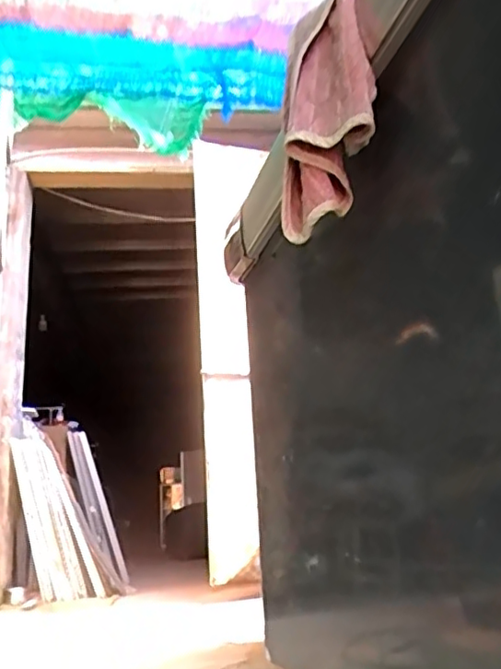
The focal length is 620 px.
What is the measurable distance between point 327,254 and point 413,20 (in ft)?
0.706

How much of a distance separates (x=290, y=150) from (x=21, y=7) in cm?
253.7

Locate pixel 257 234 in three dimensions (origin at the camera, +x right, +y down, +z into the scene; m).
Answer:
(0.008, -0.116, 0.712)

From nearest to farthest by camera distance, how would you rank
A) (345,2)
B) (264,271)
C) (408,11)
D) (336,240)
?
(408,11) < (345,2) < (336,240) < (264,271)

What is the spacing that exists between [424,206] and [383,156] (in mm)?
74

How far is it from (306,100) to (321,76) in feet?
0.089

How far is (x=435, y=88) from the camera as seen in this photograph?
18.67 inches

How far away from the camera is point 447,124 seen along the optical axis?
1.522 feet

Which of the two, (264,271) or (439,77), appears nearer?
(439,77)

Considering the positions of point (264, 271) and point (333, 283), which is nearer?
point (333, 283)

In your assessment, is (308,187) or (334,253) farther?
(334,253)

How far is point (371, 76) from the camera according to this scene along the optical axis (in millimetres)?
442

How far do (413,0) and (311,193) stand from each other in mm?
141

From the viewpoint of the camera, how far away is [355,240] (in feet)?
1.764

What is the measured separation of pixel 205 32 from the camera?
2.542m

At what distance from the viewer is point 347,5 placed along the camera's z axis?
1.521ft

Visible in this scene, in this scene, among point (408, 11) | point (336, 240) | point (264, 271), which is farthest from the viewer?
point (264, 271)

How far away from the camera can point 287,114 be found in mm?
462

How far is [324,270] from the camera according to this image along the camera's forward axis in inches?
23.06

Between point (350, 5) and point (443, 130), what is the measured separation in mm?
117

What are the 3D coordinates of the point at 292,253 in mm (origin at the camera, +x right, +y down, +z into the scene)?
(44, -85, 649)

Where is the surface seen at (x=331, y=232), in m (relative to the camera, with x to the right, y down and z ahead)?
(0.073, -0.092, 0.556)

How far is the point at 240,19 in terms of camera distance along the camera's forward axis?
254.6 cm
